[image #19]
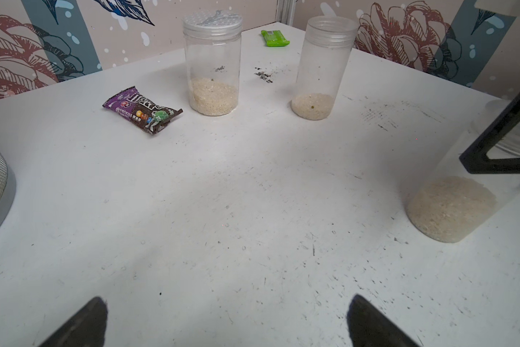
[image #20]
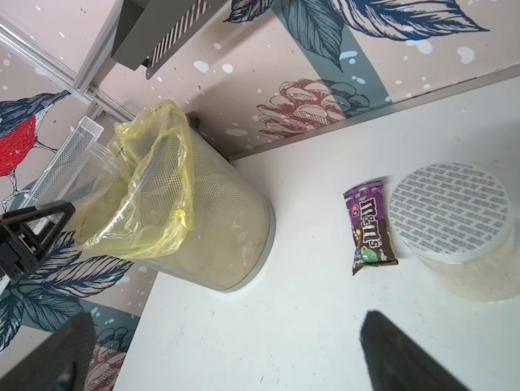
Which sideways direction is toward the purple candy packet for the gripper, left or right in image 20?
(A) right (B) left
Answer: (A)
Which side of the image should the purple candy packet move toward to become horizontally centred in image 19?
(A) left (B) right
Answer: (B)
